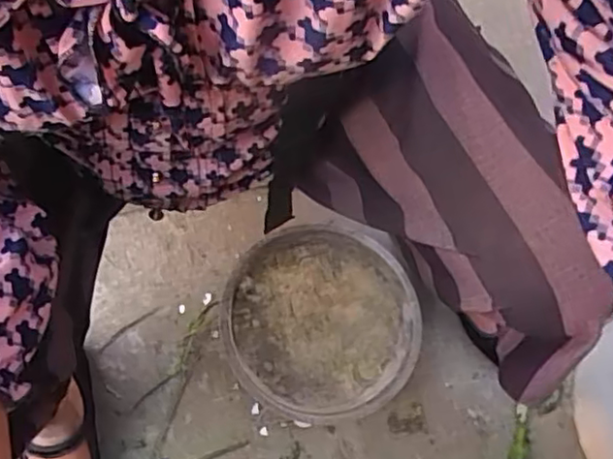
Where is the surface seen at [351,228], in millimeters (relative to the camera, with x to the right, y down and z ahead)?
(53, -2, 777)

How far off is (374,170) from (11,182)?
0.792ft

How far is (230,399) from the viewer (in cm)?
76.1

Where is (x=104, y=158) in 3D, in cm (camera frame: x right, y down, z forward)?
(-13.4, -4.7, 41.5)

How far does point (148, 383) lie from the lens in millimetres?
762

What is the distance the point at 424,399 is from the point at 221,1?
0.629m

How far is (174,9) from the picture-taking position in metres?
0.269

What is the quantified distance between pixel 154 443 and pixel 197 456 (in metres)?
0.052

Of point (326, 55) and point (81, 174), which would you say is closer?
point (326, 55)

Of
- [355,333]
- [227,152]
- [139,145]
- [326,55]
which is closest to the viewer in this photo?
[326,55]

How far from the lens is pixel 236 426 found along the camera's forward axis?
2.473ft

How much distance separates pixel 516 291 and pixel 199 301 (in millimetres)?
480

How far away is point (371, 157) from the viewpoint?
459 mm

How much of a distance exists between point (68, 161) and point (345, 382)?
460mm

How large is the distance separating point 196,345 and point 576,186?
0.560 m

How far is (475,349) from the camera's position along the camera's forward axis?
815 mm

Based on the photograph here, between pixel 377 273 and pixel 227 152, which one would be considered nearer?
pixel 227 152

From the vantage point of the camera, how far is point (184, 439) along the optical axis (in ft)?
2.450

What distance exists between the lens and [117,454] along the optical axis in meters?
0.729

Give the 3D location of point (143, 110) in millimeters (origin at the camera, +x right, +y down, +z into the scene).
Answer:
(-93, -67, 356)

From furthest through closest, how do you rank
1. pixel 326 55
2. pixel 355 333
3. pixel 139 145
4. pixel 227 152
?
pixel 355 333 → pixel 227 152 → pixel 139 145 → pixel 326 55

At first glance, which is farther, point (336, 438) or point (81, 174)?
point (336, 438)

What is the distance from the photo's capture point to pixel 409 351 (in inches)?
29.33
